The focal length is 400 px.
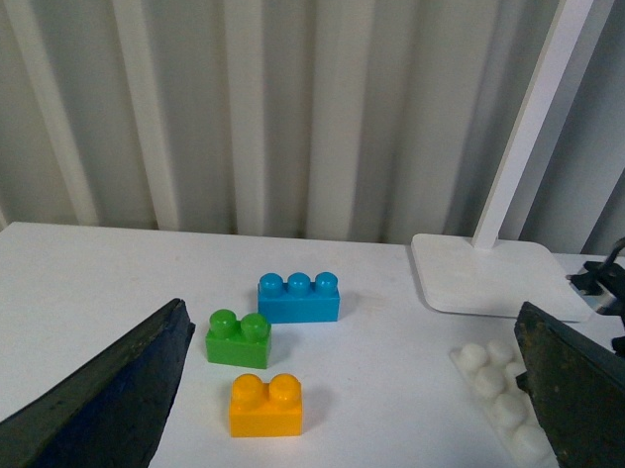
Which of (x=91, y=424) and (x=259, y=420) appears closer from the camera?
(x=91, y=424)

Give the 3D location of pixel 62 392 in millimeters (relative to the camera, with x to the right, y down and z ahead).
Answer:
(-42, 27, 66)

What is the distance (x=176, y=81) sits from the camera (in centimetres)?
57.4

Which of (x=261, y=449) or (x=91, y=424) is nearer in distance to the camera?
(x=91, y=424)

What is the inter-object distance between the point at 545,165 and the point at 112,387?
0.67 m

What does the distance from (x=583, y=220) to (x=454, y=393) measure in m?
0.43

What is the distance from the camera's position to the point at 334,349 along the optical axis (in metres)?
0.45

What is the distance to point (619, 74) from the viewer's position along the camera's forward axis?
552 mm

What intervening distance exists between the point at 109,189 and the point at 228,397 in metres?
0.47

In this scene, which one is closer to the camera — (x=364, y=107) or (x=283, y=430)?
(x=283, y=430)

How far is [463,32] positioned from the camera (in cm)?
52.5

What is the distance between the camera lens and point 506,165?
0.53 meters

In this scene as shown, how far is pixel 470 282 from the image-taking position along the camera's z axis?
0.55 m

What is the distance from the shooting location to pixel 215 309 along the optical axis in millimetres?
499

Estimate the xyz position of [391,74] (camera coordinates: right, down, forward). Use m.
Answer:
(0.116, -0.233, 0.580)

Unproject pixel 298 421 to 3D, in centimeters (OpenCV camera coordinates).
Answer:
(-1.2, 16.7, 34.7)

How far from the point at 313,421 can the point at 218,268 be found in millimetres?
274

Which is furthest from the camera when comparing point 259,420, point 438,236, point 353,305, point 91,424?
point 438,236

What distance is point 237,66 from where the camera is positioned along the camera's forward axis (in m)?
0.55

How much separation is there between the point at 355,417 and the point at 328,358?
75 mm

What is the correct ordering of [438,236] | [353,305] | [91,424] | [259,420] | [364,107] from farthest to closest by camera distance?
[438,236] > [364,107] > [353,305] > [259,420] > [91,424]

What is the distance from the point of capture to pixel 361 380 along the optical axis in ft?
1.37

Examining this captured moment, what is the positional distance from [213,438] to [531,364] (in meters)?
0.34
